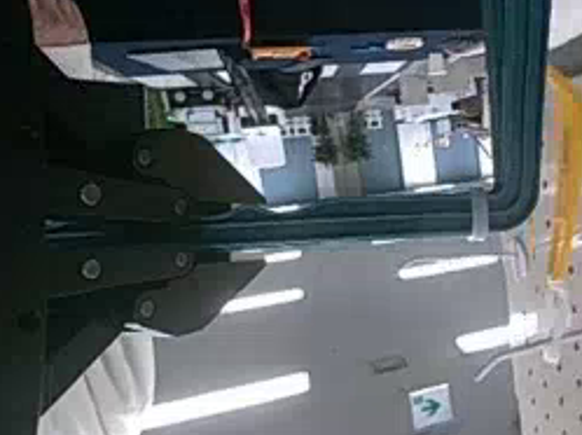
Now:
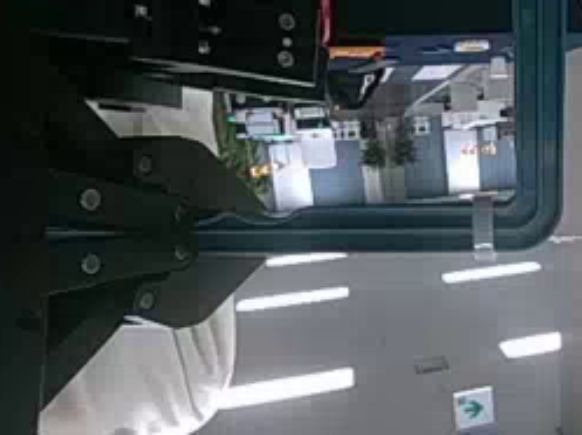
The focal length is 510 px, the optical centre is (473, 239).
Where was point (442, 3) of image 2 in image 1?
[371, 0]
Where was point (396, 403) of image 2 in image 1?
[353, 405]
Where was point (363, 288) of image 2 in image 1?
[319, 290]
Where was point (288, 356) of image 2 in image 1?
[239, 364]
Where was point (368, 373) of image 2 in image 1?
[322, 376]
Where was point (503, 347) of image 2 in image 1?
[459, 342]
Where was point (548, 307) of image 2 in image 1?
[503, 300]
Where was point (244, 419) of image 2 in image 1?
[197, 432]
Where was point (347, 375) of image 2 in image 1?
[301, 380]
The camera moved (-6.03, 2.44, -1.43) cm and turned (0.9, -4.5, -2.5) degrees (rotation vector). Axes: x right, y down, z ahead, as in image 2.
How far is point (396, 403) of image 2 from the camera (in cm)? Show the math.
Same point in image 1: (353, 405)
Lens distortion: small
With the camera's turn undone = (353, 405) rotated by (-0.9, 4.5, 2.5) degrees = (387, 407)
Parallax in x = 387 - 396 = -9 px, too small to triangulate
Depth: about 351.6 cm
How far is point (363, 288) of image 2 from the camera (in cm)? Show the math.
Same point in image 1: (319, 290)
Lens distortion: small
With the camera's turn undone = (319, 290) rotated by (-0.9, 4.5, 2.5) degrees = (359, 291)
Parallax in x = 359 - 363 = -4 px, too small to triangulate
Depth: about 415.6 cm
